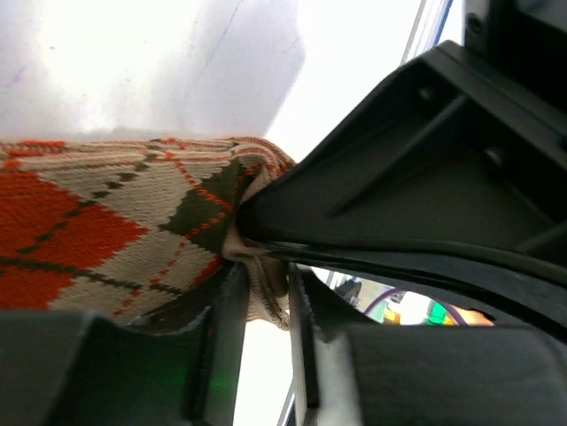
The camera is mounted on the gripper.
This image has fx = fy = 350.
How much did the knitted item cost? The photo doesn't show what the knitted item cost, so I can't tell.
How far apart are point (484,272) and the sock seen at (106,231) in real space, point to point? Approx. 3.4 inches.
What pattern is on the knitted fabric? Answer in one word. Argyle
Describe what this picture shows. A black gripper is pinching a beige knitted item with red and dark green diamonds above a white surface, with some blurry colourful things in the background.
What's the distance to point (161,93) from the camera position? Approx. 3.6 inches.
Which one is more distant from the lens: point (193,272) or point (81,70)? Point (193,272).
Depth order question: does point (366,232) come after point (28,90) going away from the camera? Yes.
